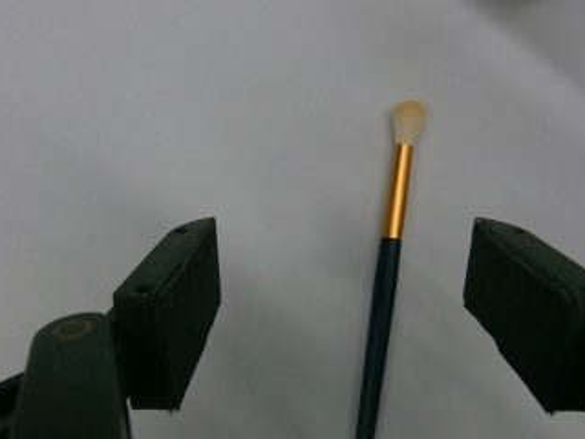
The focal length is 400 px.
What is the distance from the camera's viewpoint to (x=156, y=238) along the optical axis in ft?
0.481

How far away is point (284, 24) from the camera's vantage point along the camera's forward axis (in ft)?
0.506

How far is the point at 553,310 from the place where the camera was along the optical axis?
0.068 metres

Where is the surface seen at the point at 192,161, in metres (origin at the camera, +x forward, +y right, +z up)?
(0.149, -0.037, 0.021)

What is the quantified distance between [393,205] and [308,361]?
6.4cm

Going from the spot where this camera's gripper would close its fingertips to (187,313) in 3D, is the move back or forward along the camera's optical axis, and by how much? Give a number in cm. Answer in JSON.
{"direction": "back", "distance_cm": 3.4}

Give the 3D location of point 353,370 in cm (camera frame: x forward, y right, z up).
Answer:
(14.3, 2.2, -5.5)

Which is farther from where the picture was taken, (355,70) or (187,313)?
(355,70)

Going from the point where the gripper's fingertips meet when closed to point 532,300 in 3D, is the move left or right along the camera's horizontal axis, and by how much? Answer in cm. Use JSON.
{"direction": "right", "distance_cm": 3.2}

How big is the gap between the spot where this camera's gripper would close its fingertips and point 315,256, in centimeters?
3.6

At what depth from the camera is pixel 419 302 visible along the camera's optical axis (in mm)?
146

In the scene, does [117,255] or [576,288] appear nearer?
[576,288]

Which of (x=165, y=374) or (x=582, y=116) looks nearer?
(x=165, y=374)

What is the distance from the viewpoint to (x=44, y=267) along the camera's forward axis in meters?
0.145

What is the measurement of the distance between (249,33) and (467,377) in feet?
0.504

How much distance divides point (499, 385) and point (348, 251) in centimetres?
7.5

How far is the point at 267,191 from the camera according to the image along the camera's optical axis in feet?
0.488

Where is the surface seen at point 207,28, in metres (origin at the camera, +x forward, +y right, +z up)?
(0.154, -0.033, 0.074)

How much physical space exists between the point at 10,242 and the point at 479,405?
0.180 m

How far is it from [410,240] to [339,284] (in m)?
0.032

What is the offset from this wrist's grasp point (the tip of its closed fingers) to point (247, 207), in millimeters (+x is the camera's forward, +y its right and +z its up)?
(36, -30, 11)

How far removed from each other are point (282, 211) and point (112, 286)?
6.7cm

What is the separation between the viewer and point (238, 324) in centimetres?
14.4

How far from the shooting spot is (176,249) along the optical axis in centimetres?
8.3

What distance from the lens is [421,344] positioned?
0.144 m
